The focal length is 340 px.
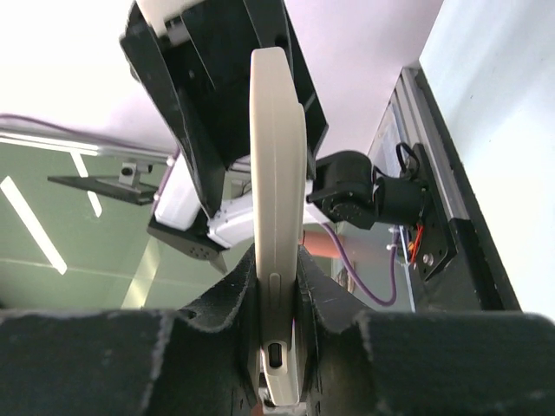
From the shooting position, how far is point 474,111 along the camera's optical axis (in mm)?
374

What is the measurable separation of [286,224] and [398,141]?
567 millimetres

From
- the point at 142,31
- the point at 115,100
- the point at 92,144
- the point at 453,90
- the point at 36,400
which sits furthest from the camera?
the point at 92,144

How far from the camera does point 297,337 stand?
0.113 metres

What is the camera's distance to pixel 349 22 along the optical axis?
1.881 ft

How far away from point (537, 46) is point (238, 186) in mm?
684

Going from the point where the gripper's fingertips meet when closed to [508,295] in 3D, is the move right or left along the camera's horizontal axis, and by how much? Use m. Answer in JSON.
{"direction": "right", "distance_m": 0.196}

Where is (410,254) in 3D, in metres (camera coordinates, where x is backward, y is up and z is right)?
(-0.457, -0.060, 0.175)

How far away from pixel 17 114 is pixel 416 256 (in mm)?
912

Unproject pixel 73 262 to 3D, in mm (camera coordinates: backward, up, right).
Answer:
(-1423, -221, -882)

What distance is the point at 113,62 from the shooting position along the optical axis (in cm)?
66.3

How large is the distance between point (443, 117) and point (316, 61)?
279 millimetres

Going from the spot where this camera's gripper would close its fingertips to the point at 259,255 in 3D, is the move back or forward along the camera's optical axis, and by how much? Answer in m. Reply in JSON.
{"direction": "back", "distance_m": 0.056}

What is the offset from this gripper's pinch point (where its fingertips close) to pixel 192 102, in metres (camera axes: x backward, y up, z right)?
(-0.070, 0.087, -0.056)

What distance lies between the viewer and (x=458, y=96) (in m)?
0.417

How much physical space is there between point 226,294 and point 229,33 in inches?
7.03

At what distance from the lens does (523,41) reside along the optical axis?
12.28 inches

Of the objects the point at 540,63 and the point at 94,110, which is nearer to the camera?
the point at 540,63

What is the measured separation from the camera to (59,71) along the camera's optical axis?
68.7 cm

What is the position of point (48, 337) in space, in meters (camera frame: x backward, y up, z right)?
(-0.033, -0.013, -0.023)

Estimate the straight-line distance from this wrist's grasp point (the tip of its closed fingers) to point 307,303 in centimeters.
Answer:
6.7

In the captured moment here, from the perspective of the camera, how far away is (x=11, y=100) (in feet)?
2.476

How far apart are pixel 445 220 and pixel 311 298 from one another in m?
0.357

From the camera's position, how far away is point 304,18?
576mm

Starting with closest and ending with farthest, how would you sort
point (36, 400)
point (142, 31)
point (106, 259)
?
point (36, 400)
point (142, 31)
point (106, 259)

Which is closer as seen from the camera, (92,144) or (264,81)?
(264,81)

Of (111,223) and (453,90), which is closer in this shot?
(453,90)
